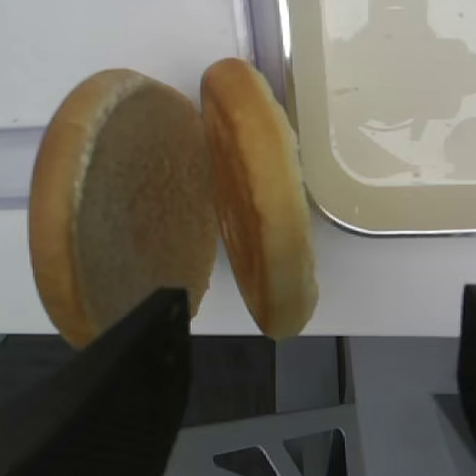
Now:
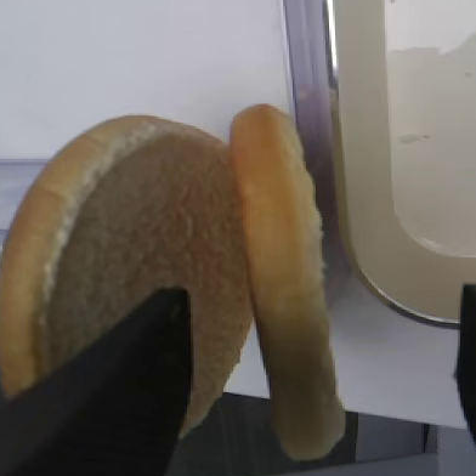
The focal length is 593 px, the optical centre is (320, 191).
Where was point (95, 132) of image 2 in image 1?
[95, 79]
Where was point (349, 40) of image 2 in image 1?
[292, 8]
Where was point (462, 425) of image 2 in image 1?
[392, 332]
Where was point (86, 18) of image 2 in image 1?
out of view
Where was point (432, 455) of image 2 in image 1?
[351, 406]
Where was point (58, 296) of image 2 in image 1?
[84, 209]
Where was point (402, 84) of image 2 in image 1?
[335, 45]
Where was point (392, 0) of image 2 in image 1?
out of view
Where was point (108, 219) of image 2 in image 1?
[114, 149]
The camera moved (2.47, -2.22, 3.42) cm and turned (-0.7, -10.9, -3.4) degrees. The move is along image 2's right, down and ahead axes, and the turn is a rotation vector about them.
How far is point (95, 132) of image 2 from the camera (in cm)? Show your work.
In image 1: (95, 79)
Lens distortion: small
Corrected for the turn = (95, 79) rotated by (0.7, 10.9, 3.4) degrees = (223, 68)
Shift in x = 223 − 95 = 128 px
Pixels from centre = 223 − 320 = -97 px
Depth = (focal length × move right − pixels from centre × move ahead) ÷ shift = (593 × 2.47 − (-97) × 3.42) ÷ 128 = (1464.71 − (-331.74)) ÷ 128 = 1796.45 ÷ 128 = 14.0 cm
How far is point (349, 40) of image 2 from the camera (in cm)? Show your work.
In image 1: (292, 8)
Lens distortion: small
Corrected for the turn = (292, 8) rotated by (0.7, 10.9, 3.4) degrees = (417, 0)
Shift in x = 417 − 349 = 68 px
Pixels from centre = 417 − 320 = 97 px
Depth = (focal length × move right − pixels from centre × move ahead) ÷ shift = (593 × 2.47 − 97 × 3.42) ÷ 68 = (1464.71 − 331.74) ÷ 68 = 1132.97 ÷ 68 = 16.7 cm
